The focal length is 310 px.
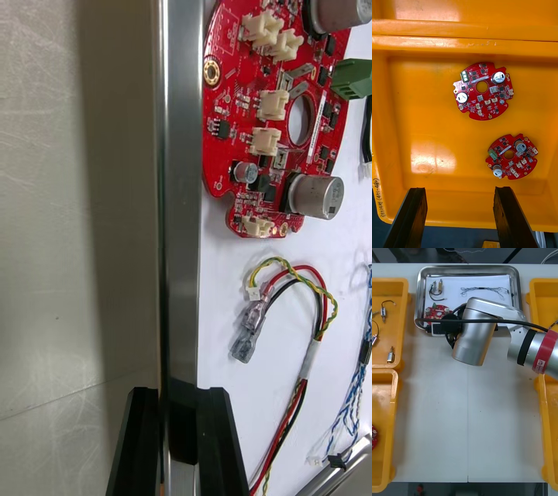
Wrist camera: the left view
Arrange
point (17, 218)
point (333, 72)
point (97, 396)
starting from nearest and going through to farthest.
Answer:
point (17, 218)
point (97, 396)
point (333, 72)

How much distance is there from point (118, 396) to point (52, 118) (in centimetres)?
10.5

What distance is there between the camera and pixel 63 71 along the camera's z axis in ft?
0.275

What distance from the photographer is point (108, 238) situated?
10.4 centimetres

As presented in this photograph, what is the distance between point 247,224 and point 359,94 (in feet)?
0.292

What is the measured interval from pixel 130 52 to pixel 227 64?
3.6 centimetres

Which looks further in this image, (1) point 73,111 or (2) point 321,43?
(2) point 321,43

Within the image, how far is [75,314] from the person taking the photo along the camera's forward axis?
10.5 centimetres

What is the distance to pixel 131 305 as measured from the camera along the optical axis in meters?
0.116

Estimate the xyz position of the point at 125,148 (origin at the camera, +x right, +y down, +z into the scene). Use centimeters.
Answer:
(-1.7, -3.2, 9.9)

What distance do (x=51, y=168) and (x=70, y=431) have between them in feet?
0.320

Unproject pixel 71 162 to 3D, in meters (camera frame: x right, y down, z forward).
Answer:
(-0.032, -0.025, 0.091)

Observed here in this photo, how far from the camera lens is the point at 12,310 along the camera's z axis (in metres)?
0.093

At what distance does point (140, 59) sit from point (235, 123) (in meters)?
0.041

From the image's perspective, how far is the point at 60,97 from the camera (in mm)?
85

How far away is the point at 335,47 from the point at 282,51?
0.146ft

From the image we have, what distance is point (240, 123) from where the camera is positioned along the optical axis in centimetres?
11.8

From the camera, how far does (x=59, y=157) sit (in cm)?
8.9

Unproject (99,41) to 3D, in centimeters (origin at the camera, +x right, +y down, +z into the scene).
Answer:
(-2.3, -5.9, 8.6)

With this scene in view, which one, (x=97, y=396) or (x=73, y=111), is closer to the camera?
(x=73, y=111)

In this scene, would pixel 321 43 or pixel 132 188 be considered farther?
pixel 321 43

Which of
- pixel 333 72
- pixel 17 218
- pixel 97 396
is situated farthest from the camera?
pixel 333 72

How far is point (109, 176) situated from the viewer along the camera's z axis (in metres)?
0.098
